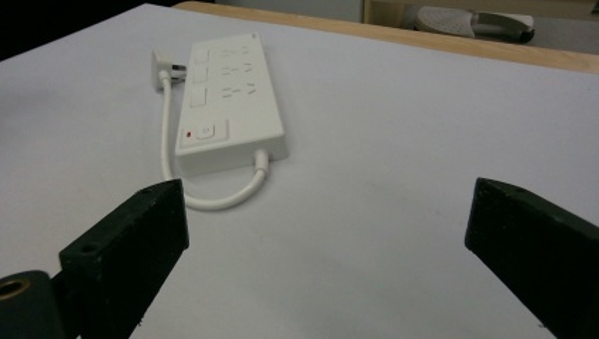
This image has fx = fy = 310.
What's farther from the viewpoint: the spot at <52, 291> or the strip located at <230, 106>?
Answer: The strip located at <230, 106> is the more distant one.
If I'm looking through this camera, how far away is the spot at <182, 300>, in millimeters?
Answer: Around 175mm.
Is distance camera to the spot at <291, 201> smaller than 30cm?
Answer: Yes
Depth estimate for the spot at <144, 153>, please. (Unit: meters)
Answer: 0.273m.
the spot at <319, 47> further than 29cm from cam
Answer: Yes
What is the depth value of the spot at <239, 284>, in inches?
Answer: It's about 7.0in away.
